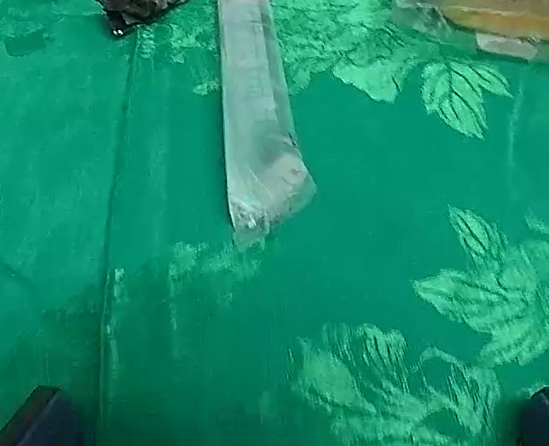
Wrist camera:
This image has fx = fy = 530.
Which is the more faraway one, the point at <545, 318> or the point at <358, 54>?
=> the point at <358, 54>
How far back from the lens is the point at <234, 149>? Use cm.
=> 15.2 centimeters
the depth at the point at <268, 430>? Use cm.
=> 11.1 centimeters
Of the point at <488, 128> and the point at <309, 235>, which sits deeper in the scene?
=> the point at <488, 128>
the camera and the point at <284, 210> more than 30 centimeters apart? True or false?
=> false
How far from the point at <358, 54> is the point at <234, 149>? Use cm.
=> 7.2 centimeters
